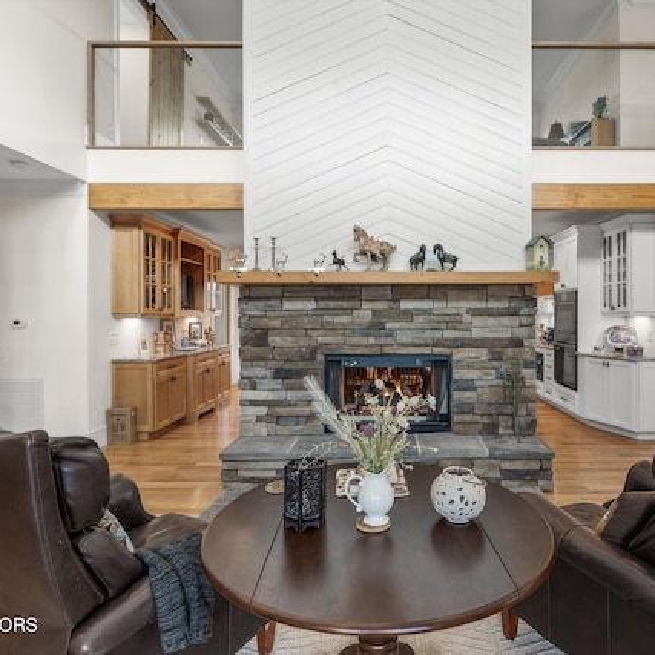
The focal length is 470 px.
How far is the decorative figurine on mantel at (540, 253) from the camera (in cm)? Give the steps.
Opposite edges: (540, 235), (540, 270)
Physical size ≈ 29.7 cm
Apparent size = 270 - 235 = 35 px
Depth = focal length * physical size / apparent size = 470 * 29.7 / 35 = 398.8 cm
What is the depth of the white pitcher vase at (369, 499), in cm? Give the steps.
Opposite edges: (368, 471), (368, 532)
Physical size ≈ 21.3 cm
Apparent size = 532 - 471 = 61 px
Depth = focal length * physical size / apparent size = 470 * 21.3 / 61 = 164.1 cm
